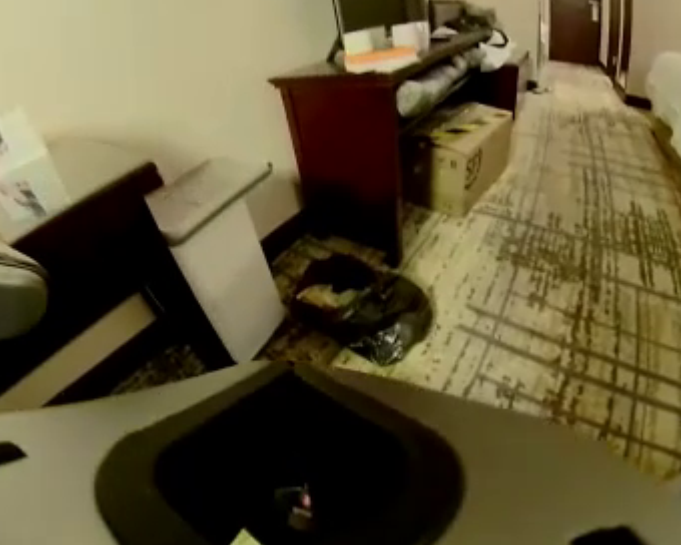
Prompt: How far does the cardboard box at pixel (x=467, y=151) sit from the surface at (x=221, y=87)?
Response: ~0.936 m

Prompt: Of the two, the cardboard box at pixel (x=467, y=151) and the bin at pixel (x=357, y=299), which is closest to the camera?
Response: the bin

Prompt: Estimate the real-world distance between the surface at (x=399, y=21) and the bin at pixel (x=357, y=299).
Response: ~1.157 m

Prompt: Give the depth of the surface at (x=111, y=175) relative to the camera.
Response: ~0.230 m

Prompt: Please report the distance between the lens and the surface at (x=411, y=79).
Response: ~0.777 m

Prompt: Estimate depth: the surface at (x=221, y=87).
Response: ~0.738 m

